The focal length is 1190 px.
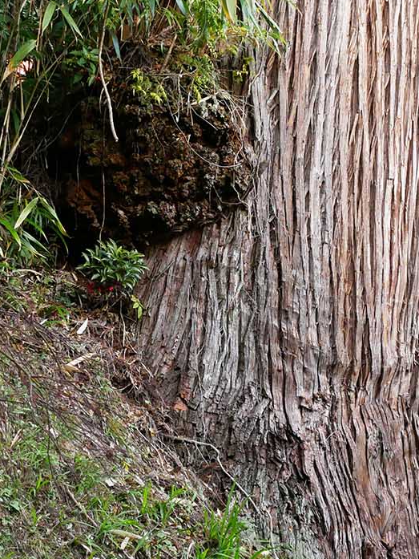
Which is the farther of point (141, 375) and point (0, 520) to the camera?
point (141, 375)

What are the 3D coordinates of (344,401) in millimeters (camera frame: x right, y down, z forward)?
(699, 628, 6141)

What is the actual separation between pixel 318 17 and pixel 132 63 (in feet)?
3.57

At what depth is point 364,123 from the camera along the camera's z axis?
6.61 m

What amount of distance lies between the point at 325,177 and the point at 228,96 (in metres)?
0.68

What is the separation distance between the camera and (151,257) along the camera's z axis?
640 centimetres

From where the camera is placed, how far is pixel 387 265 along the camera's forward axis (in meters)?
6.53

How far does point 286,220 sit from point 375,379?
0.97 m

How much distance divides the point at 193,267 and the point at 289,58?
49.6 inches

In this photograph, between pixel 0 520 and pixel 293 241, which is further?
pixel 293 241

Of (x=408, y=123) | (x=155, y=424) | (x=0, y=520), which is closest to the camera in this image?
(x=0, y=520)

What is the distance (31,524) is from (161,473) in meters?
1.07

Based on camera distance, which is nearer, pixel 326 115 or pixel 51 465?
pixel 51 465

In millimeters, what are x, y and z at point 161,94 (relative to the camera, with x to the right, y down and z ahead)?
(-248, -958, 6167)

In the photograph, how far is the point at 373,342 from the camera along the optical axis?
6.34 meters

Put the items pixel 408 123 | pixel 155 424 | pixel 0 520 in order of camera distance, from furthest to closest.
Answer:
pixel 408 123, pixel 155 424, pixel 0 520

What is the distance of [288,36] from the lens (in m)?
6.47

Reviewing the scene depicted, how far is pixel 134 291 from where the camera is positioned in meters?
6.33

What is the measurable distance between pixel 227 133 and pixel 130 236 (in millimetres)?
759

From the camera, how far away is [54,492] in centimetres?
484

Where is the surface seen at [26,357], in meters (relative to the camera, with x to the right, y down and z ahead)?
(-0.82, 0.35, 5.40)

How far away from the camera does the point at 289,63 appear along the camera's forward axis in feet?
21.1

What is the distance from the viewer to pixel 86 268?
6.35 m
